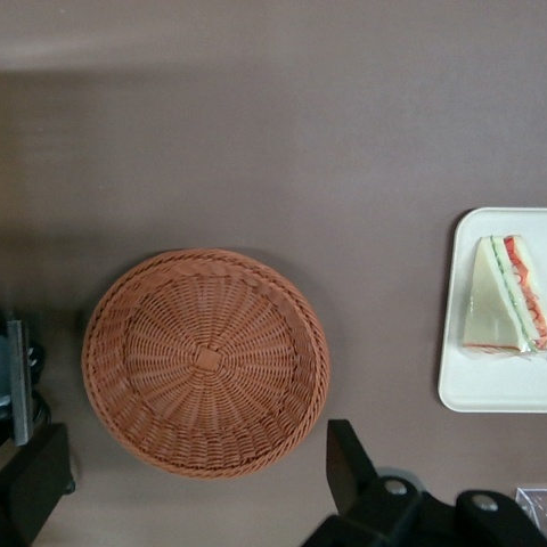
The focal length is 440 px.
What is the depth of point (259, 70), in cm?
49.7
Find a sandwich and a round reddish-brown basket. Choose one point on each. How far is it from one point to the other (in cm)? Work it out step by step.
Sandwich: pixel (507, 319), depth ≈ 53.3 cm
Round reddish-brown basket: pixel (205, 353), depth ≈ 56.0 cm
Gap in the image plane ≈ 37.2 cm
Depth gap = 56.0 - 53.3 = 2.7 cm
Total distance = sqrt(gap in the image plane^2 + depth gap^2) = sqrt(37.2^2 + 2.7^2) = 37.3 cm
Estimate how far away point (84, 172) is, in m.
0.527
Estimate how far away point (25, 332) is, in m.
0.503
